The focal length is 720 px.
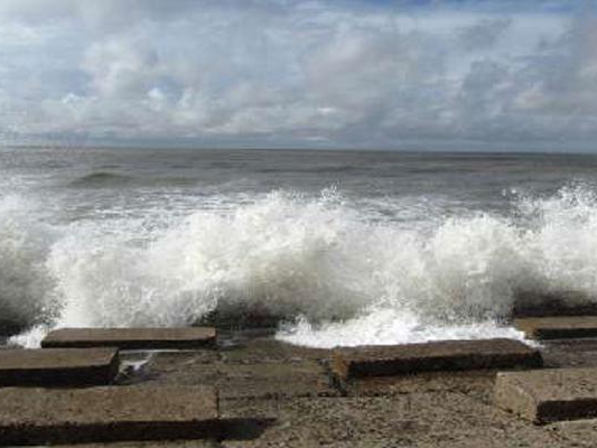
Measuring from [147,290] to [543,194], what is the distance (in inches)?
534

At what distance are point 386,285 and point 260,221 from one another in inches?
54.1

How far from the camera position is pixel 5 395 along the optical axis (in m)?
2.82

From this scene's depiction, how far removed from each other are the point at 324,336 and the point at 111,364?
1.83m

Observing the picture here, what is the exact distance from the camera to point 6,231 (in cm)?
638

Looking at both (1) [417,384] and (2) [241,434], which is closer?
(2) [241,434]

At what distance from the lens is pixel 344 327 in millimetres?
5211

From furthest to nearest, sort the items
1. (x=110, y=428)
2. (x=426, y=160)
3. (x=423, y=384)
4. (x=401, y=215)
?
(x=426, y=160)
(x=401, y=215)
(x=423, y=384)
(x=110, y=428)

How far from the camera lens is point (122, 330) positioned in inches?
171

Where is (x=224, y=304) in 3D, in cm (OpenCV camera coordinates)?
(-60, 65, 586)

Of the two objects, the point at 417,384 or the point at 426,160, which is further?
the point at 426,160

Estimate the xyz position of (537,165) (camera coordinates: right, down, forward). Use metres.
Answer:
(13.24, -3.26, 39.67)

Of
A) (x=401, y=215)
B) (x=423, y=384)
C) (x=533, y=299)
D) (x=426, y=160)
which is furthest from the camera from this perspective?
(x=426, y=160)

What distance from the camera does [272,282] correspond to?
5.98 m

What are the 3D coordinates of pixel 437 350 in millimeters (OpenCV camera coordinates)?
(705, 639, 3634)

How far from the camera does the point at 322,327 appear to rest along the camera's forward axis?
529 centimetres

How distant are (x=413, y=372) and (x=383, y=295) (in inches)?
93.8

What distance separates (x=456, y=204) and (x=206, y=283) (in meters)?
8.19

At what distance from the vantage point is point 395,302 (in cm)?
575

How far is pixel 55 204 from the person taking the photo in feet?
39.2

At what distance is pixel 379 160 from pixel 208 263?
34480 millimetres

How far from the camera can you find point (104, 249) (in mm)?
6104

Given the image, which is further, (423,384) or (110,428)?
(423,384)
